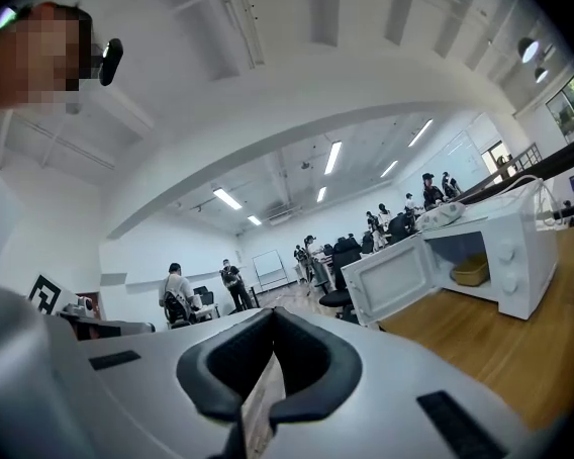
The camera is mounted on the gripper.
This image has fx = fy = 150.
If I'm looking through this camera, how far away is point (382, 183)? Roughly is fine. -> Point (382, 183) sits about 4.83 m away.
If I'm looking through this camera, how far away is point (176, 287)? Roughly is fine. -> Point (176, 287) sits about 1.65 m away.
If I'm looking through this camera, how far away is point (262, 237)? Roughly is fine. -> Point (262, 237) sits about 5.04 m away.
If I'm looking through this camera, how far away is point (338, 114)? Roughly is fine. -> Point (338, 114) sits about 1.27 m away.
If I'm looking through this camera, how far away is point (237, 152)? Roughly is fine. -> Point (237, 152) sits about 1.32 m away.
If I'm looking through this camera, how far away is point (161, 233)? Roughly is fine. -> Point (161, 233) sits about 2.49 m away.
